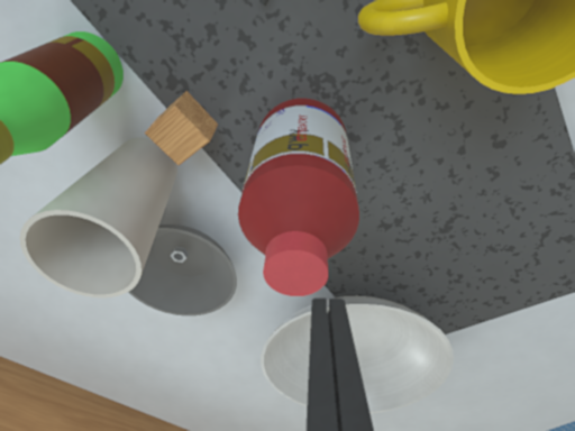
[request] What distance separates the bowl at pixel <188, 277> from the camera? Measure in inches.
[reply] 15 inches.
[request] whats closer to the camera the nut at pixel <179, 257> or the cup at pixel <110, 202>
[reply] The cup.
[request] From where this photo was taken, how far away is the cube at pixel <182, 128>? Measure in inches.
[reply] 10 inches.
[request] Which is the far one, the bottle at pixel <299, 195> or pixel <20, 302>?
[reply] Pixel <20, 302>.
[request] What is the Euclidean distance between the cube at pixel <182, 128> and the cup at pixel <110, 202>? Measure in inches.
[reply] 3 inches.
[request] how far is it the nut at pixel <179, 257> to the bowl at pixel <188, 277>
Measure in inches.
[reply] 1 inch.
